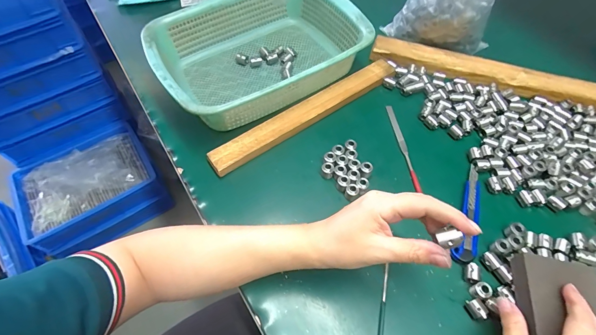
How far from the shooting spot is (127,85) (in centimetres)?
117.7

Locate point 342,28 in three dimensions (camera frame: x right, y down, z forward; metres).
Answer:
(0.069, -0.217, 0.493)

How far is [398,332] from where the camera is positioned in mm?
309

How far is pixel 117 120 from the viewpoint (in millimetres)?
1100

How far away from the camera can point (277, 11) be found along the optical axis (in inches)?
21.20

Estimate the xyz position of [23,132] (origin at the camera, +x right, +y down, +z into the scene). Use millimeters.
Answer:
(-817, -105, 936)

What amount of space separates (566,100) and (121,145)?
46.10 inches

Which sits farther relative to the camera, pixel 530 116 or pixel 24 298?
pixel 530 116

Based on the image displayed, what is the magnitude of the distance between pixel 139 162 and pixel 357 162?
0.883 m

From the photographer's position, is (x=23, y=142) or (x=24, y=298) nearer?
(x=24, y=298)

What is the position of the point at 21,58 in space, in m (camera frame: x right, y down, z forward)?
(-0.706, -0.279, 0.804)

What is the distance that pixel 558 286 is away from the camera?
289 millimetres

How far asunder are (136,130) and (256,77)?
2.655ft

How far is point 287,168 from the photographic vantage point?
40.9 centimetres

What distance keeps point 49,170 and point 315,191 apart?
3.299 ft

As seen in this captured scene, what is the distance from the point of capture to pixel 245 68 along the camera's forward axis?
0.509 metres

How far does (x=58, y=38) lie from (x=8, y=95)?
21.6 centimetres

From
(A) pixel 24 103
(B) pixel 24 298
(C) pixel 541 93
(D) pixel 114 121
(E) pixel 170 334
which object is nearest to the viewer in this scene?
(B) pixel 24 298

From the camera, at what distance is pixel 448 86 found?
473mm

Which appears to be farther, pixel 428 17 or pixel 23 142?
pixel 23 142

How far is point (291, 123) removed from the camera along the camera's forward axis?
0.432 m

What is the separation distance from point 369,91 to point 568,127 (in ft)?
0.891

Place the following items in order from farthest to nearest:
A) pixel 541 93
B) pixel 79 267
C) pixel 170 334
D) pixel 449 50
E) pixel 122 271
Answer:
pixel 449 50 > pixel 541 93 > pixel 170 334 > pixel 122 271 > pixel 79 267
